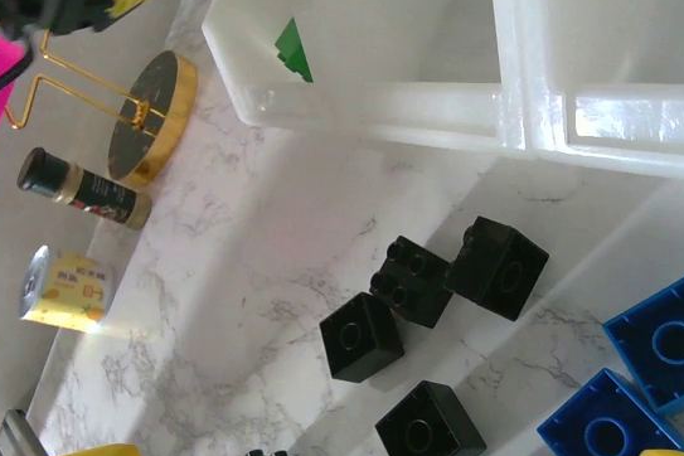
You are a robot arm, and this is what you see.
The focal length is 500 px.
**Please report the distance between the lens and the small bottle. Answer in cm.**
It's 45.2 centimeters away.

**Let me know whether the small bottle exceeds 2 centimeters in width.**
yes

**Say the depth of the yellow cup. Answer in cm.**
Estimated at 46.7 centimeters.

